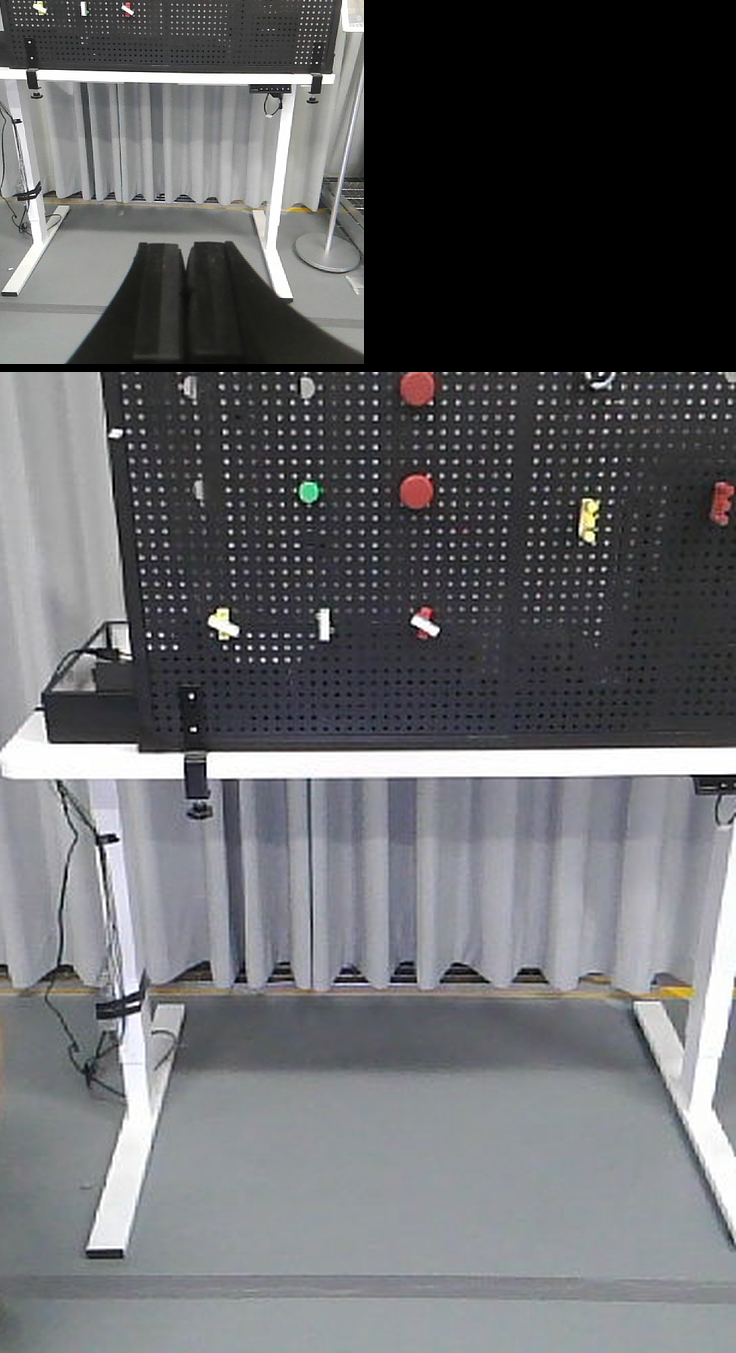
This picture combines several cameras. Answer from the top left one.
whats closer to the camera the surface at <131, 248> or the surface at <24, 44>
The surface at <24, 44>.
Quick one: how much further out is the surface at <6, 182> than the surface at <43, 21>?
102.7 cm.
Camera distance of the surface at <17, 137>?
150.5 cm.
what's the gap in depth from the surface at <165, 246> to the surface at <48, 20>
98.8 cm.
